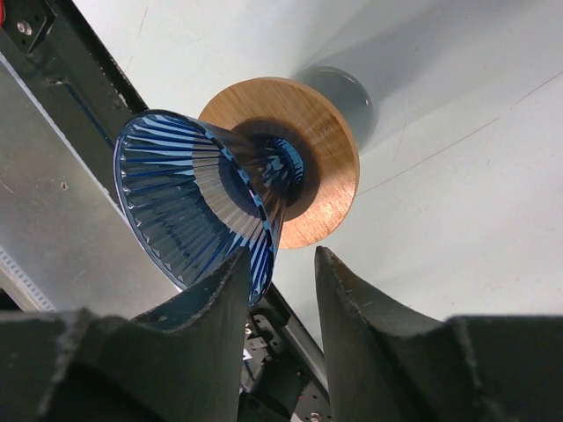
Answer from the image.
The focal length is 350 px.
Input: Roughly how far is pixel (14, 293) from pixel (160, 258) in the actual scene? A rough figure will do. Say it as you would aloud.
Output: Seventy-three centimetres.
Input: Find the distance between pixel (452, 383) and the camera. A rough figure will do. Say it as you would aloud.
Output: Four centimetres.
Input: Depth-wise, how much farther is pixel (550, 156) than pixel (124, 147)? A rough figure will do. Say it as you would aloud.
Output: Eleven centimetres.
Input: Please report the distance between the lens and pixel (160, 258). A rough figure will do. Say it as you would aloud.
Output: Eighteen centimetres.
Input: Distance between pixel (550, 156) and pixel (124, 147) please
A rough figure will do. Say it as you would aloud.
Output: Thirty centimetres.
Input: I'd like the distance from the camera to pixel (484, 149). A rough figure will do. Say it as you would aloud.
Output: Twenty-eight centimetres.
